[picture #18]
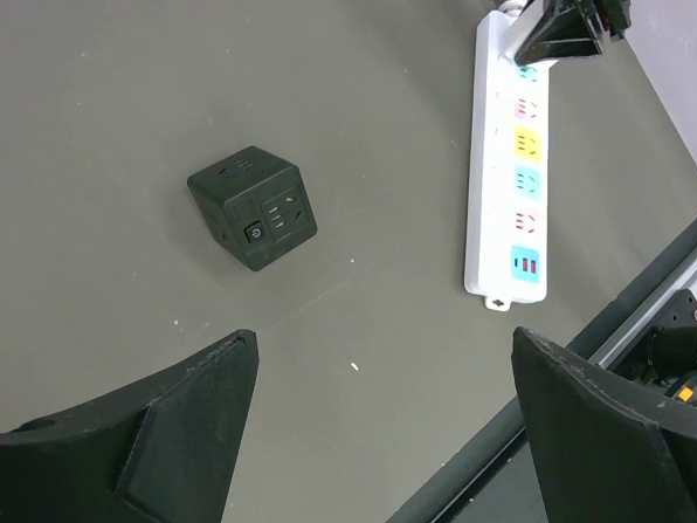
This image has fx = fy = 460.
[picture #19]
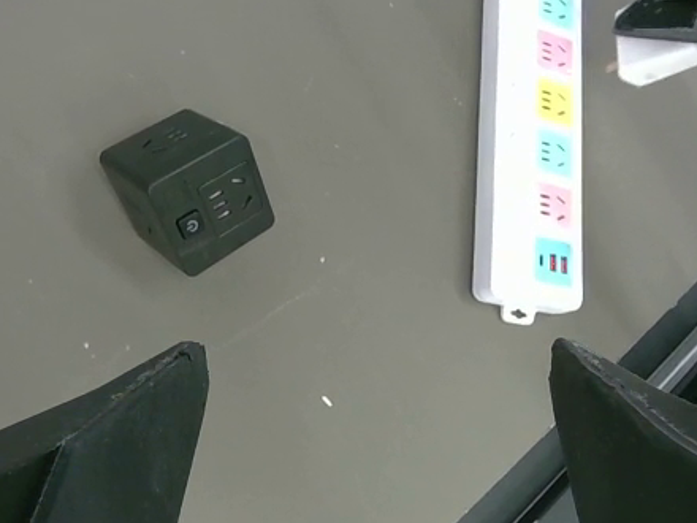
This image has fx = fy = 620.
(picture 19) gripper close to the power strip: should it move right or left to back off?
left
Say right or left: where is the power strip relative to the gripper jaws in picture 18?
right
